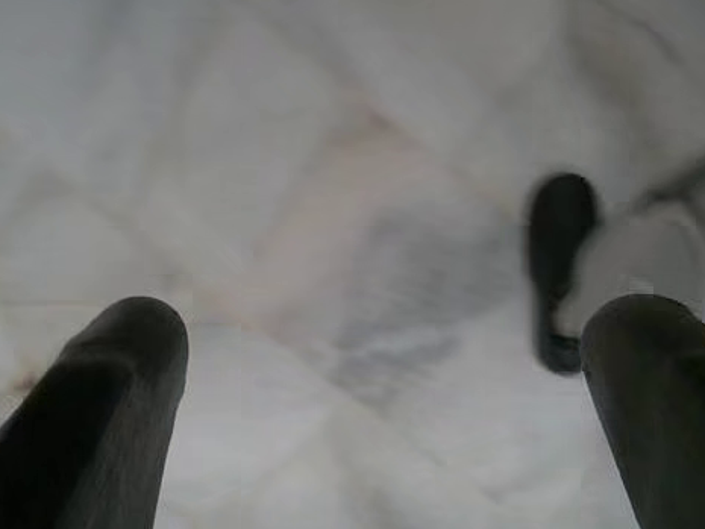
- lens-to-spot at pixel 391,346 distance (mm): 602
- lens-to-spot at pixel 275,181 distance (mm): 600
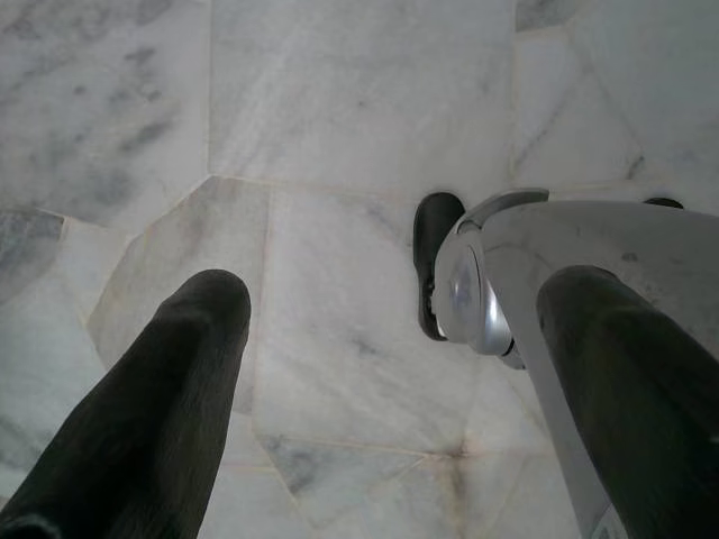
- lens-to-spot at pixel 582,148 distance (mm): 556
- lens-to-spot at pixel 330,465 distance (mm): 642
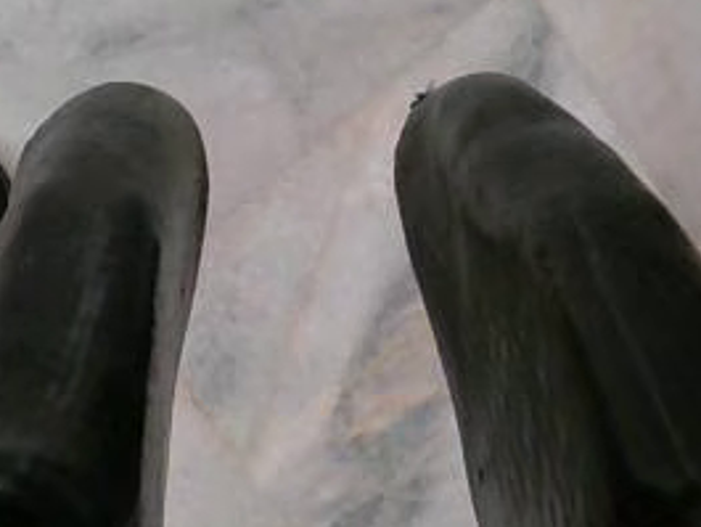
- lens-to-spot at pixel 395,22 distance (mm): 639
- lens-to-spot at pixel 133,46 distance (mm): 600
